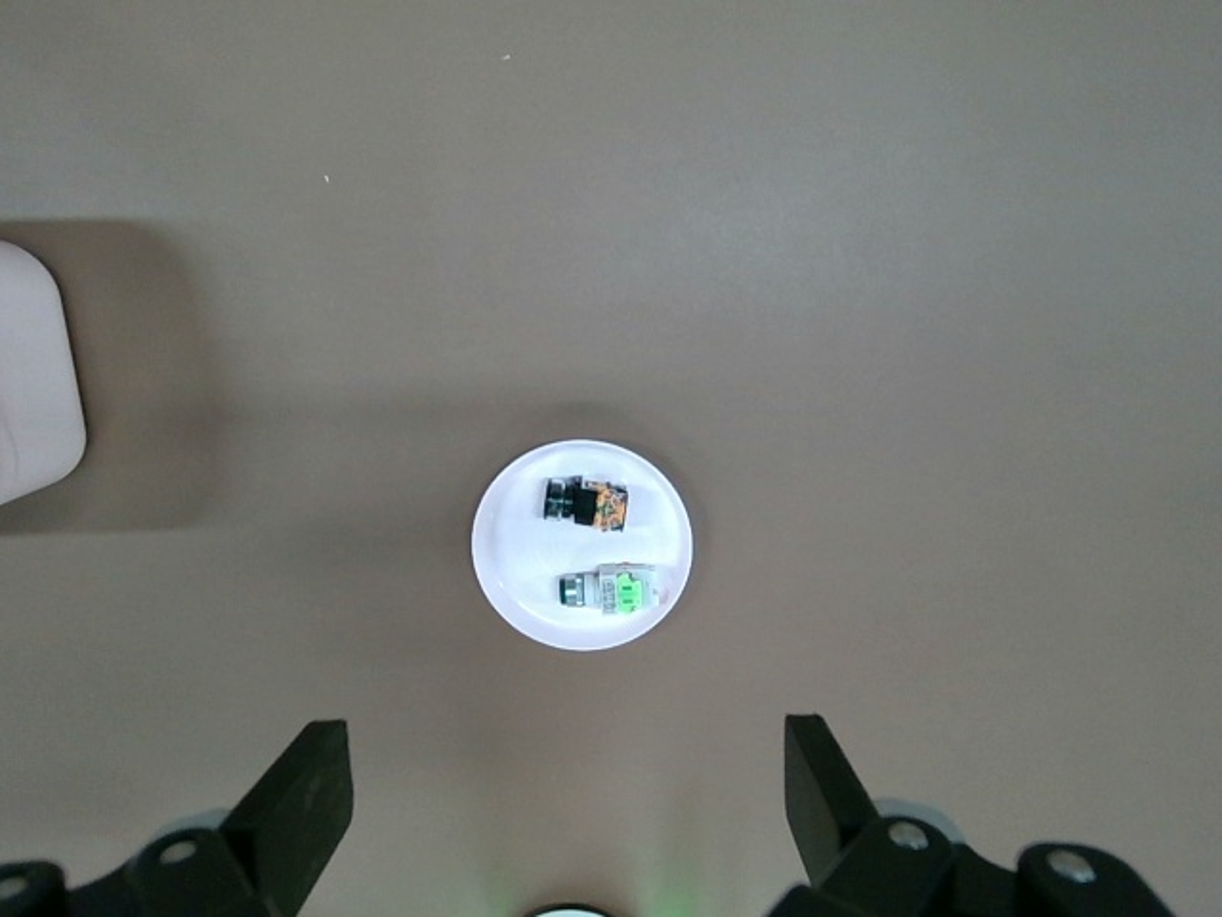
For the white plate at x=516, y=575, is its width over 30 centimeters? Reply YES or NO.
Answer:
NO
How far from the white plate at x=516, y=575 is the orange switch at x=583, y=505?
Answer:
A string stretched from the orange switch at x=583, y=505 to the white plate at x=516, y=575 would measure 9.2 centimeters.
